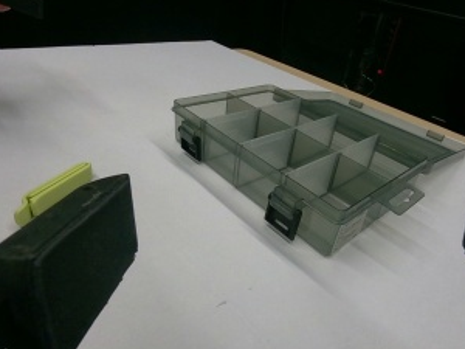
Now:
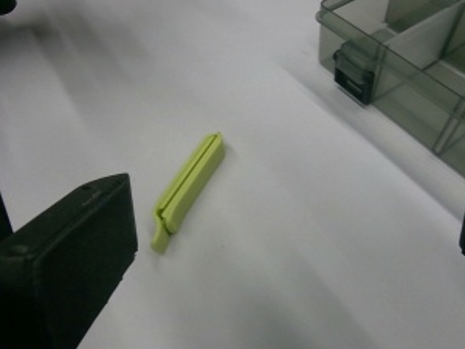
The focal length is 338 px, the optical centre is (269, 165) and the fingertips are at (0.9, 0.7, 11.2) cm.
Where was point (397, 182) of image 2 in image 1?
[207, 200]
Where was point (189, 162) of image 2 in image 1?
[60, 172]
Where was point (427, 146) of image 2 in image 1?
[231, 183]
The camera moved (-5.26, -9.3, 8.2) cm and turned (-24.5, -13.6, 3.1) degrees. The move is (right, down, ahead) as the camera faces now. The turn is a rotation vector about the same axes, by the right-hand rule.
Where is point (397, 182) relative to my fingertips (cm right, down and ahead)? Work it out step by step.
Same point in image 1: (207, 200)
Lens distortion: small
With the camera's turn undone = (207, 200) rotated by (24.5, 13.6, -3.1) degrees = (286, 53)
Disparity in y = 53 - 182 = -129 px
Pixels from centre = 53 - 165 = -112 px
Depth = (focal length * move down - pixels from centre * move ahead) / disparity = (338 * (-9.3) - (-112) * 8.2) / (-129) = (-3143.4 - (-918.4)) / (-129) = -2225 / (-129) = 17.2 cm
Right of the camera = (x - centre x) * depth / focal length = (397 - 269) * 17.2 / 338 = 6.5 cm
Down from the camera = (y - centre y) * depth / focal length = (182 - 165) * 17.2 / 338 = 0.9 cm
Offset = (right, down, depth) - fingertips = (6.5, 0.9, 17.2) - (0.9, 0.7, 11.2) = (5.6, 0.2, 6.0) cm
Between the fingers? no
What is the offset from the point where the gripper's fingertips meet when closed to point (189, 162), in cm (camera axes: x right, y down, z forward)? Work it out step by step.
Same point in image 1: (60, 172)
Lens distortion: small
With the camera's turn undone = (60, 172) rotated by (24.5, 13.6, -3.1) degrees = (145, 36)
Disparity in y = 36 - 162 = -126 px
Pixels from centre = 36 - 165 = -129 px
Depth = (focal length * move down - pixels from centre * move ahead) / disparity = (338 * (-9.3) - (-129) * 8.2) / (-126) = (-3143.4 - (-1057.8)) / (-126) = -2085.6 / (-126) = 16.6 cm
Right of the camera = (x - centre x) * depth / focal length = (189 - 269) * 16.6 / 338 = -3.9 cm
Down from the camera = (y - centre y) * depth / focal length = (162 - 165) * 16.6 / 338 = -0.1 cm
Offset = (right, down, depth) - fingertips = (-3.9, -0.1, 16.6) - (0.9, 0.7, 11.2) = (-4.8, -0.8, 5.4) cm
Between the fingers? no
